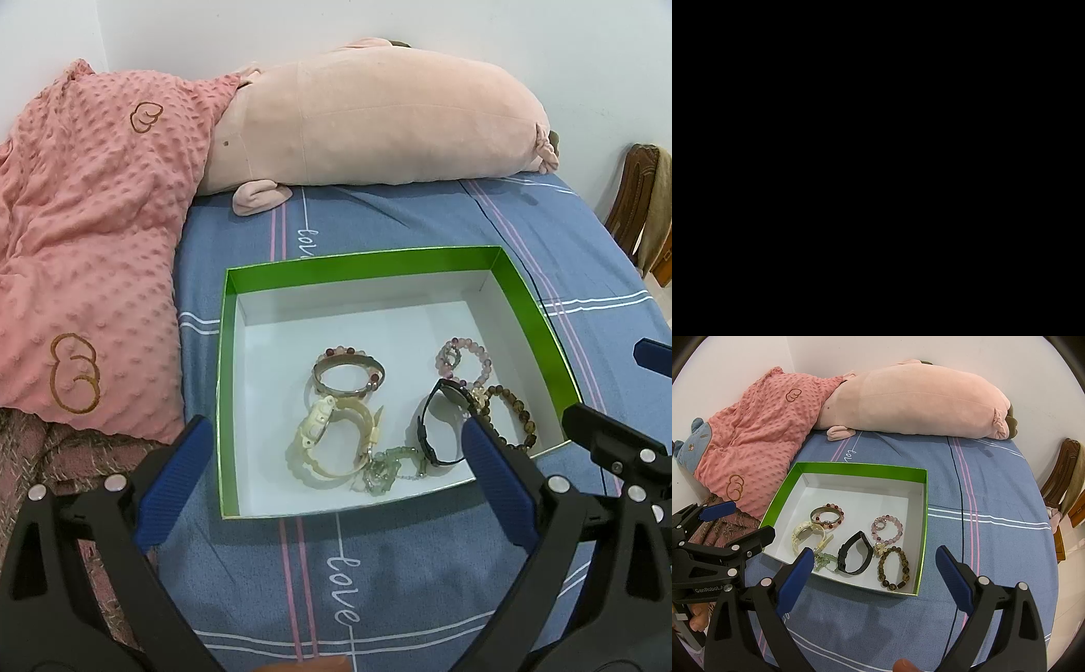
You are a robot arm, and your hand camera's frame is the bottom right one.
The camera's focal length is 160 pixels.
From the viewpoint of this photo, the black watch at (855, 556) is 26.0 cm away.
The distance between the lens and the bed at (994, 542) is 24.6 cm.
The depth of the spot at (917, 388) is 32.9 cm.
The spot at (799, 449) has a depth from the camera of 42.5 cm.
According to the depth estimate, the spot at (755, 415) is 30.3 cm from the camera.
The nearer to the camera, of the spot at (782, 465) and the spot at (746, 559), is the spot at (746, 559).
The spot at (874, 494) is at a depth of 32.7 cm.
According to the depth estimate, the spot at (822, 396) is 39.4 cm from the camera.
